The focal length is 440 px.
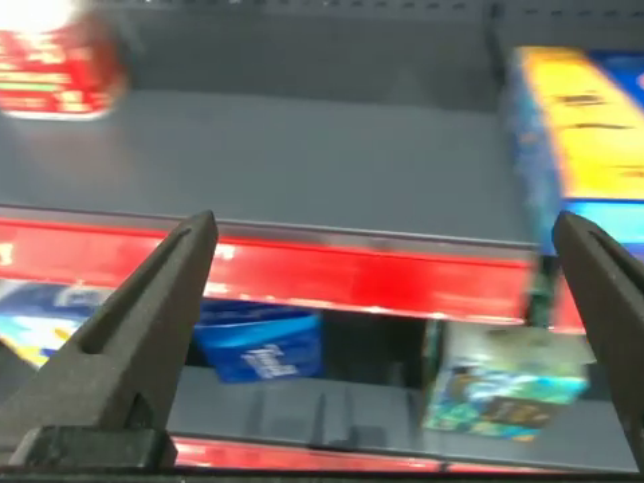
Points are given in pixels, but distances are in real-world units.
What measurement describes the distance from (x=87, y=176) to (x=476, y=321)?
25.8 cm

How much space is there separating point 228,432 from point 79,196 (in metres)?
0.415

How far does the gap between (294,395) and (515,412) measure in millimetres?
285

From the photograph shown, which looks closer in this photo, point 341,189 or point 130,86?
point 341,189

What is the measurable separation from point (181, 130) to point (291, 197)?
0.359 feet

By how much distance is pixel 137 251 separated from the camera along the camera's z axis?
0.872ft

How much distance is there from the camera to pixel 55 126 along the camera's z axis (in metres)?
0.332

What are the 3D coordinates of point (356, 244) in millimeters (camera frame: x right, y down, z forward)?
(20, 2, 249)

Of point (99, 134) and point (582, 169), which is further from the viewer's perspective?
point (99, 134)

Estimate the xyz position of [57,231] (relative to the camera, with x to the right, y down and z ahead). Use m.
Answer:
(-0.155, -0.006, 0.271)

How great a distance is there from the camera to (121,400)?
7.6 centimetres

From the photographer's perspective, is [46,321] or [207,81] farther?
[46,321]

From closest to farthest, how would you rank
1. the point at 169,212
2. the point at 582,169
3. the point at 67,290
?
1. the point at 582,169
2. the point at 169,212
3. the point at 67,290

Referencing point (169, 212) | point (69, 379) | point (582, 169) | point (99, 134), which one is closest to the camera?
point (69, 379)

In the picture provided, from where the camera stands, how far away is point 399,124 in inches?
12.53

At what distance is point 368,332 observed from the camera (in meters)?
0.666

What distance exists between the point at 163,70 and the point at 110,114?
0.069 meters

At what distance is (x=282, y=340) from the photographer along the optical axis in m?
0.546

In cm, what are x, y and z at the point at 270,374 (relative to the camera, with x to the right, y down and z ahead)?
(-6.9, 18.4, 61.5)

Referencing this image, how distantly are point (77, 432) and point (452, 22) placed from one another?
46.0cm

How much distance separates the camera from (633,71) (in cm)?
25.7

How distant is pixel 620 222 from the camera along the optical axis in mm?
205

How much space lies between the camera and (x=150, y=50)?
0.408m
